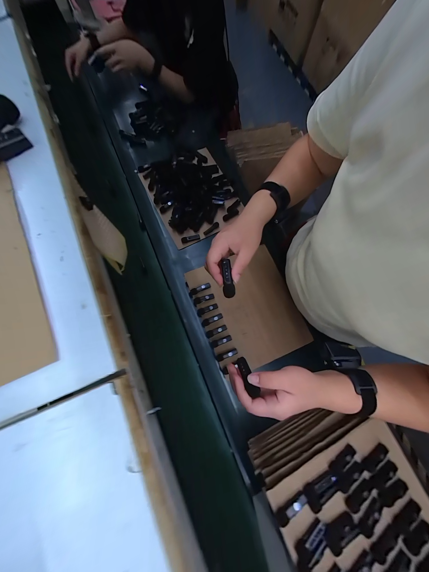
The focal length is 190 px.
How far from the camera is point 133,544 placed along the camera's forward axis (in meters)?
0.129

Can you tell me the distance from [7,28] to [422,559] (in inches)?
41.34

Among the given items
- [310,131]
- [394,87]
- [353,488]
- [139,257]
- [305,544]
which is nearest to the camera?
[394,87]

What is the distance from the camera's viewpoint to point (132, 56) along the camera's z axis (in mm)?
619

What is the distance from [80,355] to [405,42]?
362mm

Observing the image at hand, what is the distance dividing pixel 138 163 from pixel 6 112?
0.664 meters

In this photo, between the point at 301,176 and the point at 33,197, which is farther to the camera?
the point at 301,176

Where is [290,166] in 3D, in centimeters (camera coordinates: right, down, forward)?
(13.4, -21.0, 32.7)

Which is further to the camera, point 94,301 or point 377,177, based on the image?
point 377,177

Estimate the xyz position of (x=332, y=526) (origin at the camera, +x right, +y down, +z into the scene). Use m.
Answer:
(0.222, 0.452, 0.350)

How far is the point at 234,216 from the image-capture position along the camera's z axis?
0.677 meters

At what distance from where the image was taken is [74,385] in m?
0.145

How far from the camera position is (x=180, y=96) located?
74.3 cm

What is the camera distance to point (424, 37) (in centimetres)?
14.1

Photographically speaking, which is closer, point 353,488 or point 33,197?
point 33,197

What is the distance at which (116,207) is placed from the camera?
62.5 cm

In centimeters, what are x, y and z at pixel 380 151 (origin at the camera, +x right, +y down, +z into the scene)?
(15.7, -12.8, 17.7)

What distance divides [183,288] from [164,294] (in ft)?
0.202

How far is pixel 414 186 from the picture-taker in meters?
0.166

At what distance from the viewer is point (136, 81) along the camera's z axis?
745mm

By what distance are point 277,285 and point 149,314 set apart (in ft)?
1.316

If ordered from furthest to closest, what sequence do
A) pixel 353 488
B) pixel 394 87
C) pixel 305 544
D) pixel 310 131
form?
1. pixel 353 488
2. pixel 305 544
3. pixel 310 131
4. pixel 394 87

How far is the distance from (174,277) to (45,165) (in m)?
0.458
